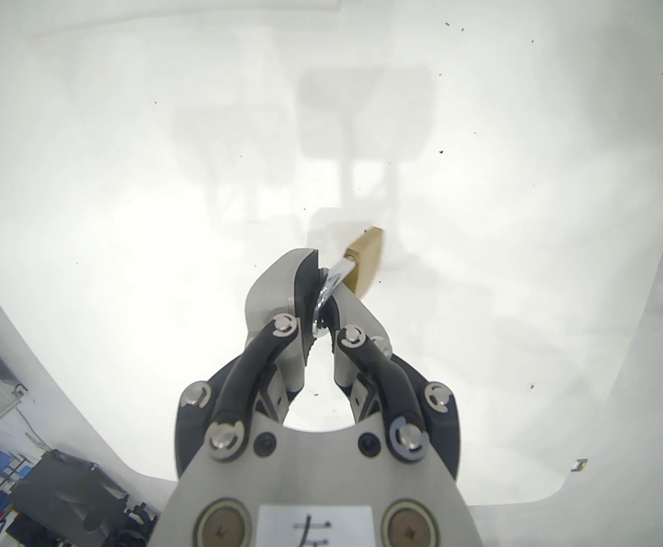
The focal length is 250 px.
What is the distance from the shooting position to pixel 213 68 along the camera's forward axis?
12.9cm

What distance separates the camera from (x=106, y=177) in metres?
0.165

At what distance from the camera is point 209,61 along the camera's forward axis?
0.127 metres

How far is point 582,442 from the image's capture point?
217 mm

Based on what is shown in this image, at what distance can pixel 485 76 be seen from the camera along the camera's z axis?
0.378 feet

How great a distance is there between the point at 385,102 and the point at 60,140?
21.8cm

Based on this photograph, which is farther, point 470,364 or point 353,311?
point 470,364

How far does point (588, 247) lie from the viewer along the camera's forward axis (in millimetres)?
143

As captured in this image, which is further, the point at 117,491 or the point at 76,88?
the point at 117,491

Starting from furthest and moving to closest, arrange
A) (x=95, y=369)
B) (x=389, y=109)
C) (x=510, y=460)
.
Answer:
(x=95, y=369), (x=510, y=460), (x=389, y=109)

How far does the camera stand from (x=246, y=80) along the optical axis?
0.129 metres

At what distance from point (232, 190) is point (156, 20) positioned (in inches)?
3.82

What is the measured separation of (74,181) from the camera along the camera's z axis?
0.169 meters

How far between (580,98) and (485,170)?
0.188ft

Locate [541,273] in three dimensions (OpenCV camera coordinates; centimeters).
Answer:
(14.2, 0.0, 15.4)

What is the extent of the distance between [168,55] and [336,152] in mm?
108

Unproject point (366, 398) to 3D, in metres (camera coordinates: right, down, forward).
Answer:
(0.014, 0.040, 0.079)

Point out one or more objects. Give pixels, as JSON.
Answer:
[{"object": "lock", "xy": [365, 260]}]
